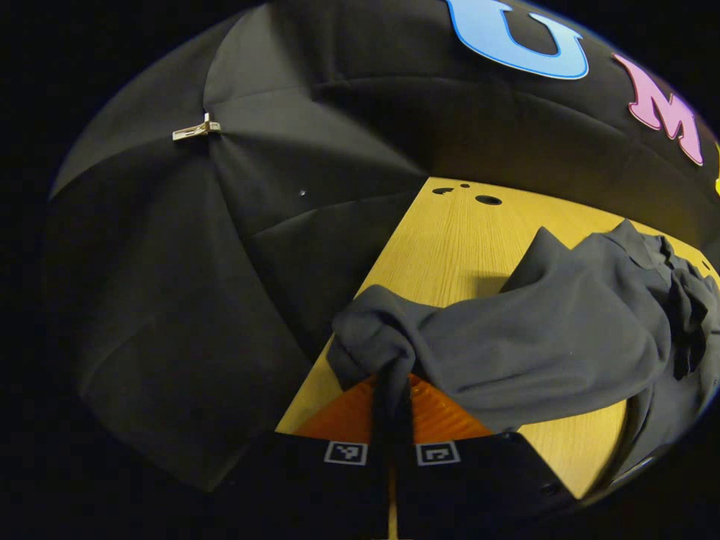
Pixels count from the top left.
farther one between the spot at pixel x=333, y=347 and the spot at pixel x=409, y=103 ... spot at pixel x=409, y=103
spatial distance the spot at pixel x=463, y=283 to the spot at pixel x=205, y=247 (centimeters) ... 42
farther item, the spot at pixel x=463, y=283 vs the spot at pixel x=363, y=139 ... spot at pixel x=363, y=139
